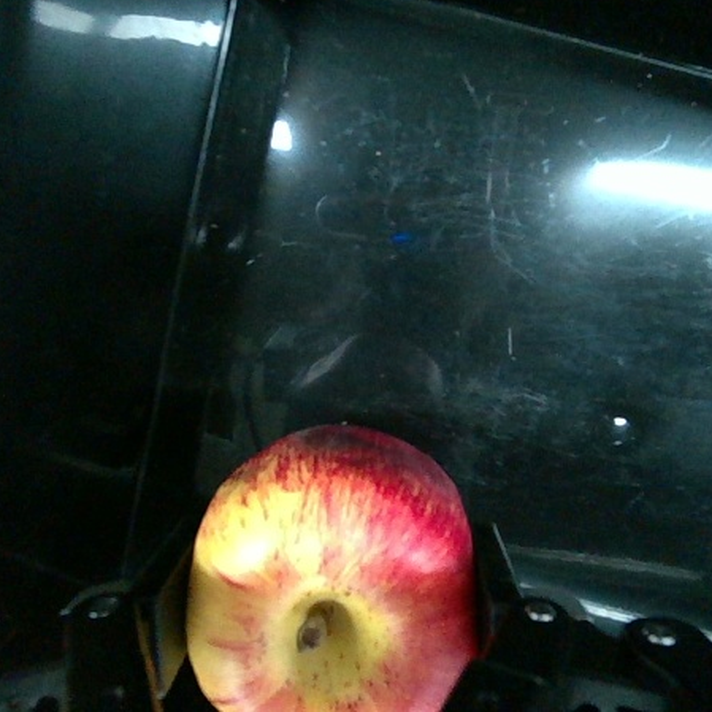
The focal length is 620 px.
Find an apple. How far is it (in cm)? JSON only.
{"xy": [333, 585], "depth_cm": 12.5}
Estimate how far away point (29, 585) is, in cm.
15.7
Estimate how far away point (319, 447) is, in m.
0.14
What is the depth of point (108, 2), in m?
0.12
